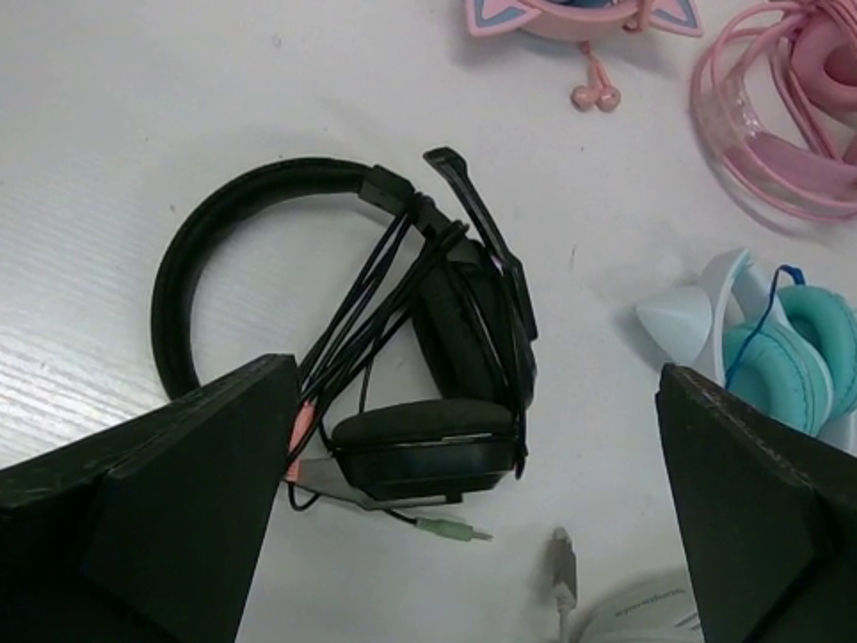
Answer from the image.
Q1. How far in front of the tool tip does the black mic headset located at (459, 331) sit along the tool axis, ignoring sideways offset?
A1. 11.5 centimetres.

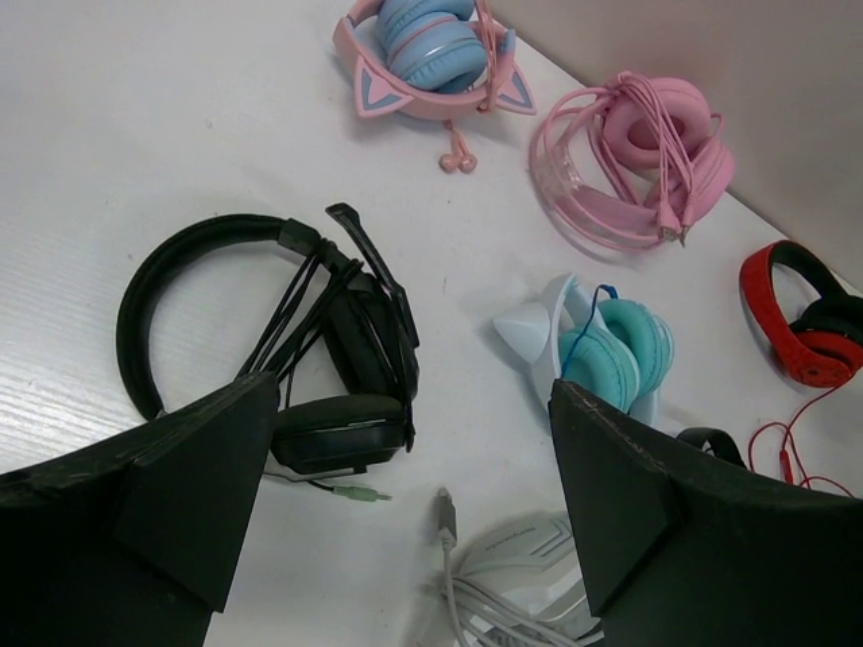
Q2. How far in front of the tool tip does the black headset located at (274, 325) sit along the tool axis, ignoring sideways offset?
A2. 13.9 centimetres.

